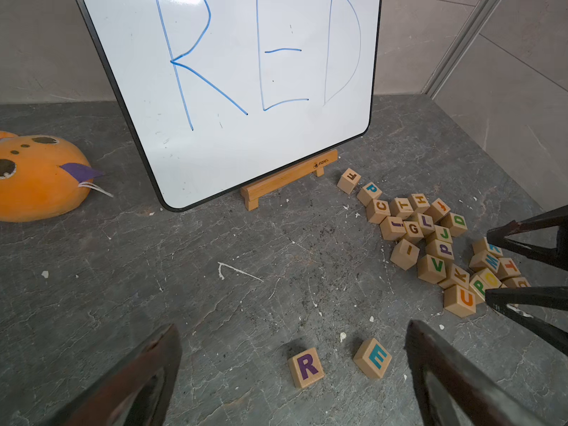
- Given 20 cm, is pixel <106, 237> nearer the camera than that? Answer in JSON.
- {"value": false}
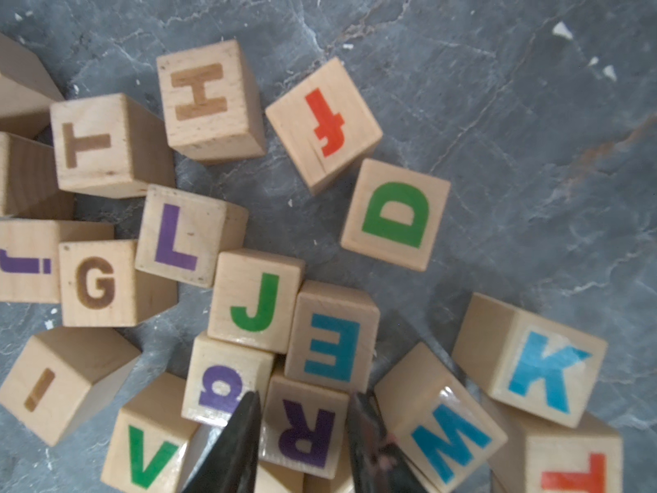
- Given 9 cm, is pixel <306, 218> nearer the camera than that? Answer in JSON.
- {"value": false}
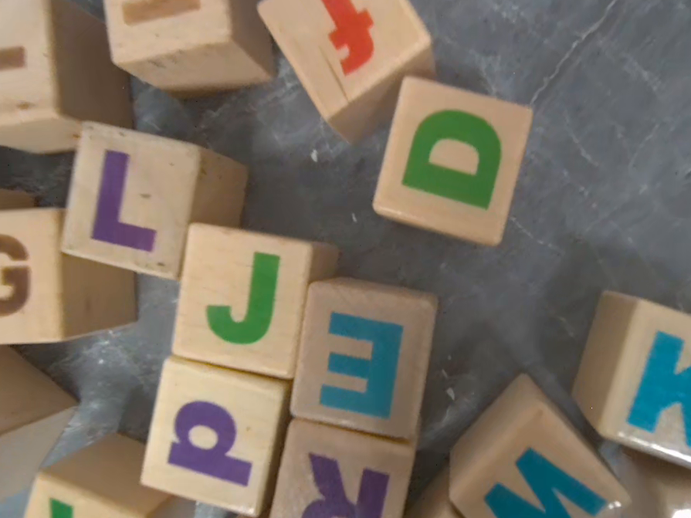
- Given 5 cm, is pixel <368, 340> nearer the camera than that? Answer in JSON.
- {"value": false}
